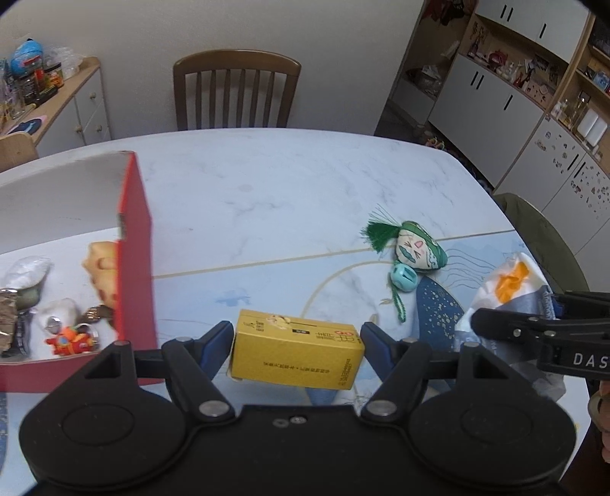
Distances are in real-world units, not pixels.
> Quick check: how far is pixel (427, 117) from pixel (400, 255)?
About 2659 millimeters
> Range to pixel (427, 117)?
About 2320 millimeters
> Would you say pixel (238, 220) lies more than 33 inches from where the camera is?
No
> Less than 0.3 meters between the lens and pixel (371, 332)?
Yes
